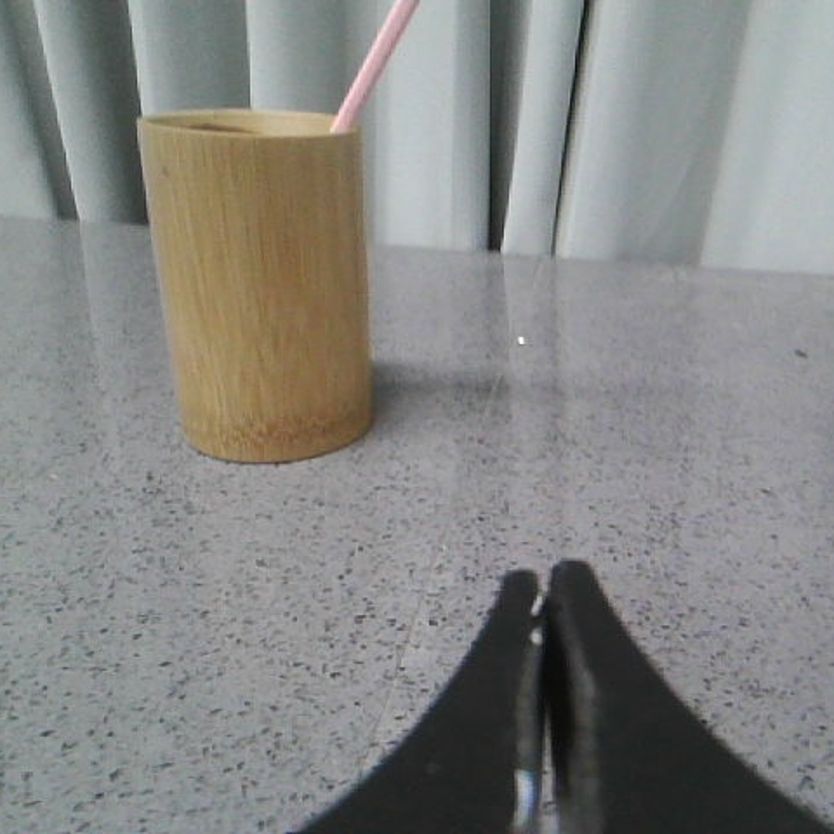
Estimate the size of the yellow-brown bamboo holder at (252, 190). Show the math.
Actual size ~ 14.7 cm
Opposite edges: (247, 111), (267, 461)
Apparent size = sqrt((267 - 247)**2 + (461 - 111)**2) = 351 px
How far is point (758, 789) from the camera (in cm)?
6.6
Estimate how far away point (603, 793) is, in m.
0.065
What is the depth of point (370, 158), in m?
0.683
